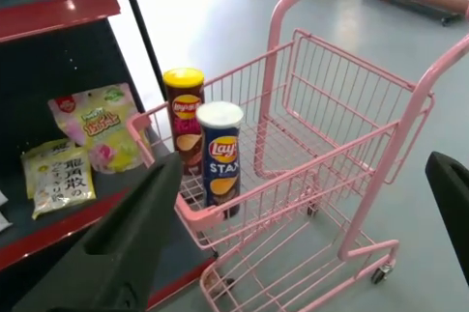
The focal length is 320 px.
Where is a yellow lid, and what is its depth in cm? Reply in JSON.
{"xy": [181, 77], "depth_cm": 53.7}
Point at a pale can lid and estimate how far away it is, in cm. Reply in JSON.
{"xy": [219, 115], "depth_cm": 45.0}
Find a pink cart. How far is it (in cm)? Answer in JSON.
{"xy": [336, 114], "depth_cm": 179.4}
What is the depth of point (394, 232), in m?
1.266
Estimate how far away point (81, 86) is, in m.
0.851
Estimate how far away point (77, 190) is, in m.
0.745
